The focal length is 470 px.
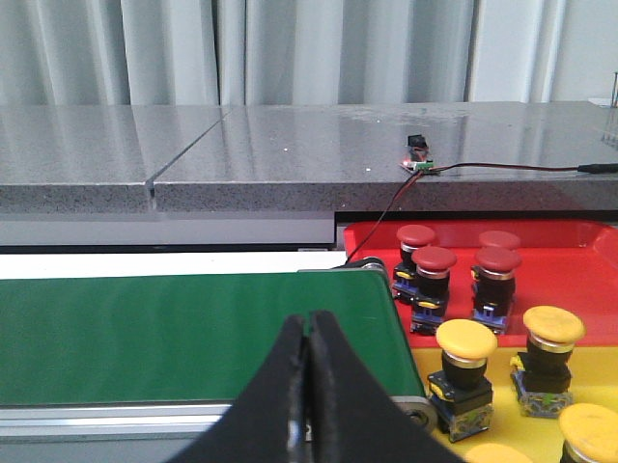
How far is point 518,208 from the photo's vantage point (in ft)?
1.87

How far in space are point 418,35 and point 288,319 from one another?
1.19m

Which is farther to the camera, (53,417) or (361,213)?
(361,213)

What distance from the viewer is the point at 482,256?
16.54 inches

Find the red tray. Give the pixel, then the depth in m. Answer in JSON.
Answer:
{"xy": [570, 285], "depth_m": 0.514}

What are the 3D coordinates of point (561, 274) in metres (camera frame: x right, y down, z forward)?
(0.286, 0.061, 0.536)

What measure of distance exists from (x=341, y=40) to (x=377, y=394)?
117.6cm

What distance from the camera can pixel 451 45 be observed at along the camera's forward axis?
1.16 meters

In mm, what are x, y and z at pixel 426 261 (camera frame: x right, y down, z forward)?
(105, 36, 413)

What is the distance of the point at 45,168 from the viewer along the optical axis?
0.63m

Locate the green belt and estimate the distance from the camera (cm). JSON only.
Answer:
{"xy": [193, 333], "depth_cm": 33.3}

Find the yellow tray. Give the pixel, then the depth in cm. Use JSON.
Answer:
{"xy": [507, 424], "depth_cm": 34.0}

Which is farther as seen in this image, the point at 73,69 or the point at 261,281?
the point at 73,69

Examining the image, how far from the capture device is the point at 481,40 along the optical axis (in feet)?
3.72

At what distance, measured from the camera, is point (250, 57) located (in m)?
1.15

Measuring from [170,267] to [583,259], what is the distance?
492 millimetres

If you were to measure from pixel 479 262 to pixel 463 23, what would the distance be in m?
0.90

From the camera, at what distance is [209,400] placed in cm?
27.5

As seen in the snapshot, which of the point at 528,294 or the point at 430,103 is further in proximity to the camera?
the point at 430,103

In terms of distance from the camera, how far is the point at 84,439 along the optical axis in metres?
0.28
